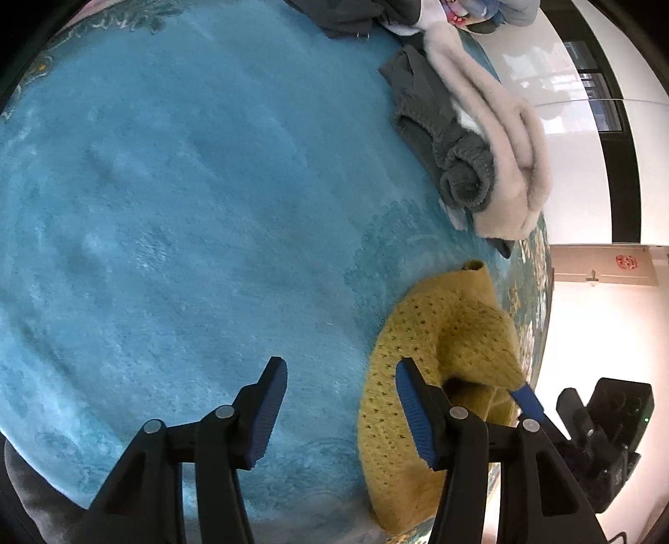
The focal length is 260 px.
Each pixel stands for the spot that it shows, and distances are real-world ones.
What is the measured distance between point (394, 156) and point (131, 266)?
0.778 ft

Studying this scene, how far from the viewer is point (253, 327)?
0.461 ft

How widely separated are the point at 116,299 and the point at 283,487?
0.17 metres

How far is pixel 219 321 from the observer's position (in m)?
0.13

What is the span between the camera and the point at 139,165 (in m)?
0.09

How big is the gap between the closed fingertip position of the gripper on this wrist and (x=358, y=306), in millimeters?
69

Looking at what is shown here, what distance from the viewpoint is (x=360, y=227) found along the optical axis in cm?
19.3

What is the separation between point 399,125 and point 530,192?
19.7 cm

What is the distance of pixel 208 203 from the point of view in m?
0.12

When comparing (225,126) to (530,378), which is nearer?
(225,126)

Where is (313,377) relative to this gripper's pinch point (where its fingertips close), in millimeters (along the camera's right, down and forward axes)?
(-16, 23, 37)

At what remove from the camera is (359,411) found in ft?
0.63

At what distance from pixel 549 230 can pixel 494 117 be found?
6.161ft

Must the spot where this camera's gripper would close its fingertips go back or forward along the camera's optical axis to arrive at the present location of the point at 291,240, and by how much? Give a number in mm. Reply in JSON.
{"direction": "forward", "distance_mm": 25}

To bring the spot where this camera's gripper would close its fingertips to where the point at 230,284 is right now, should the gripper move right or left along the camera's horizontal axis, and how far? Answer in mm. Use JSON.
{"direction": "left", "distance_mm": 59}

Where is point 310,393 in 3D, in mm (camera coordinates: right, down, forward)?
(-19, 70, 166)

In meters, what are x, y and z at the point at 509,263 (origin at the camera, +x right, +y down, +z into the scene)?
(0.383, -0.065, 0.477)

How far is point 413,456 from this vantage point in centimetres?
16.0

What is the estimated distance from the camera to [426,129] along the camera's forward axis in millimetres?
214

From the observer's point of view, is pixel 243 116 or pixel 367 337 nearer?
pixel 243 116

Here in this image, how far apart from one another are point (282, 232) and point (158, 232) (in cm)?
7.4

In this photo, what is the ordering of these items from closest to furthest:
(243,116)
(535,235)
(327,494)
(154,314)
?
(154,314) → (243,116) → (327,494) → (535,235)

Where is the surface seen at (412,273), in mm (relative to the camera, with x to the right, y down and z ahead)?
(71, -18, 238)

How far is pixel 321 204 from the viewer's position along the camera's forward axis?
6.69 inches

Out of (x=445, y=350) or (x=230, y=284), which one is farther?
(x=445, y=350)

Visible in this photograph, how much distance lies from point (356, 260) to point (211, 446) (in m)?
0.16

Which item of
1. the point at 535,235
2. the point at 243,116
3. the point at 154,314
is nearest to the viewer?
the point at 154,314
